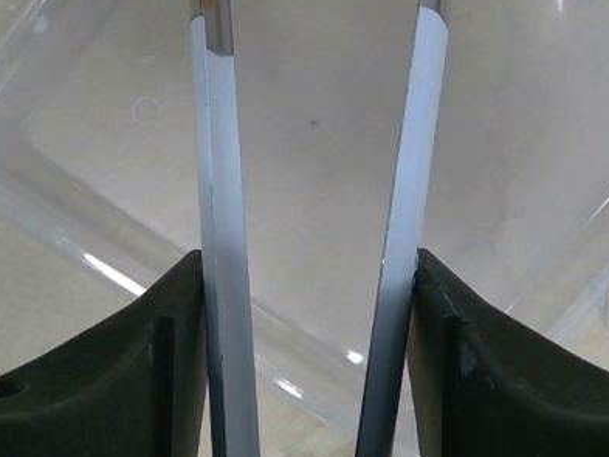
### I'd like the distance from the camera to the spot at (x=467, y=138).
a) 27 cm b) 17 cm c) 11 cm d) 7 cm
a

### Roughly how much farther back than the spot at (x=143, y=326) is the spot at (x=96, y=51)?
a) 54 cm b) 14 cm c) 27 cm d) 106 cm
b

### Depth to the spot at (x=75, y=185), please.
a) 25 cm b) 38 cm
a

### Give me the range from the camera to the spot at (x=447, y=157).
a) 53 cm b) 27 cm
b

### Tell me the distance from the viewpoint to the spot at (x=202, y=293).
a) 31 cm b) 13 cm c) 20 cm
b

